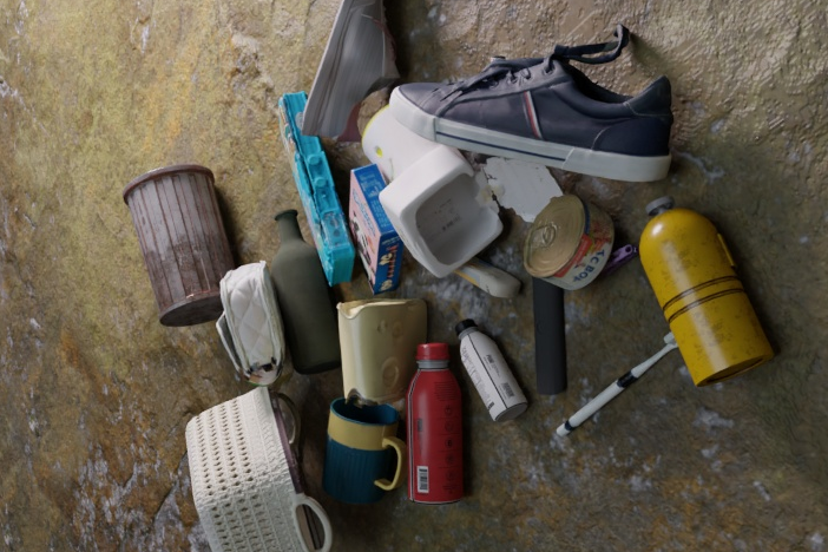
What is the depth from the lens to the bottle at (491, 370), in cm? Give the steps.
Opposite edges: (461, 322), (514, 418)
Actual size across the view: about 11.7 cm
Size in the image = sqrt((514 - 461)^2 + (418 - 322)^2) = 110 px
Focal length: about 1080 px
Distance = focal length * actual size / size in the image = 1080 * 11.7 / 110 = 114.9 cm
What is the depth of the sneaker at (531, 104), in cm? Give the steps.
Opposite edges: (433, 141), (667, 78)
Actual size across the view: about 22.9 cm
Size in the image = sqrt((667 - 433)^2 + (141 - 78)^2) = 242 px
Distance = focal length * actual size / size in the image = 1080 * 22.9 / 242 = 102.2 cm
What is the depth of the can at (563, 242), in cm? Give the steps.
Opposite edges: (585, 201), (545, 282)
Actual size across the view: about 8.7 cm
Size in the image = sqrt((585 - 545)^2 + (282 - 201)^2) = 90 px
Distance = focal length * actual size / size in the image = 1080 * 8.7 / 90 = 104.4 cm
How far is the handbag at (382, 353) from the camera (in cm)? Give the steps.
Opposite edges: (382, 298), (382, 404)
Actual size across the view: about 12.0 cm
Size in the image = 404 - 298 = 106 px
Distance = focal length * actual size / size in the image = 1080 * 12.0 / 106 = 122.3 cm
